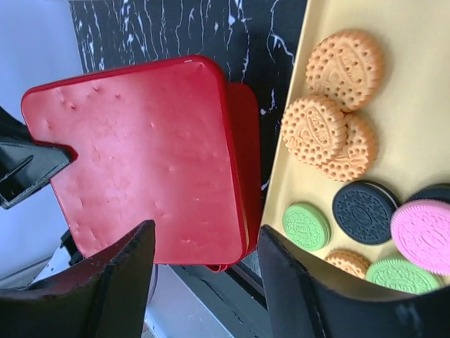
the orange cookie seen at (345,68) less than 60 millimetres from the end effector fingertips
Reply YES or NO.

NO.

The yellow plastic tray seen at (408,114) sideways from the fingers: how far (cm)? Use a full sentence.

The side offset from the fingertips to the yellow plastic tray seen at (408,114) works out to 11.8 centimetres right.

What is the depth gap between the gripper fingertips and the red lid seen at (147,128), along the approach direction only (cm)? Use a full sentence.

The forward offset of the red lid seen at (147,128) from the gripper's fingertips along the tool axis is 11.0 centimetres.

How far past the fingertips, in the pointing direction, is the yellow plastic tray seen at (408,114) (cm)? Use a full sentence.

Along where the gripper points, the separation between its tips and the yellow plastic tray seen at (408,114) is 6.1 centimetres.

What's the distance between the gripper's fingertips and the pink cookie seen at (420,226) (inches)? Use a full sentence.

The gap between the jaw tips and the pink cookie seen at (420,226) is about 5.0 inches.

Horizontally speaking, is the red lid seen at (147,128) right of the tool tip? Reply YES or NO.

NO.

